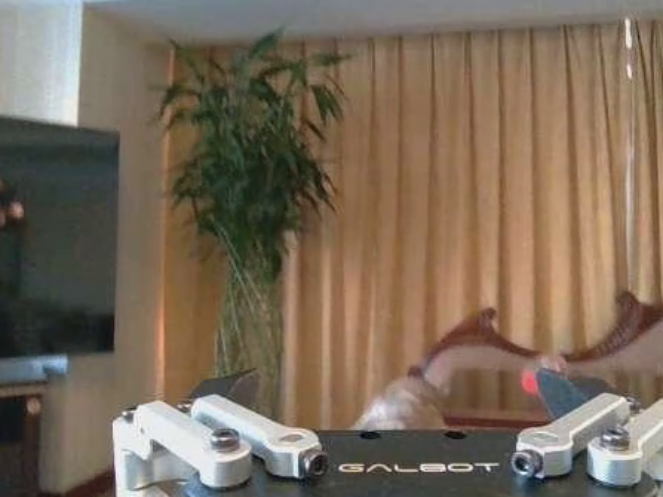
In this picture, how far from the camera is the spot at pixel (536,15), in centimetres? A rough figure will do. 282 cm, roughly.
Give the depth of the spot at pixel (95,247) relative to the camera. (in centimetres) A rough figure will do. The depth is 248 cm.
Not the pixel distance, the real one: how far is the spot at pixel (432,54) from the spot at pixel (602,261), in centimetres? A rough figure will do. Somewhere around 141 cm.
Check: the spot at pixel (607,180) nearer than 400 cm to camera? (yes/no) Yes.
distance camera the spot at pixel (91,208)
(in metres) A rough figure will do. 2.47 m.
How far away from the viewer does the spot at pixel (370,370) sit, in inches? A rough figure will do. It's roughly 122 in from the lens.
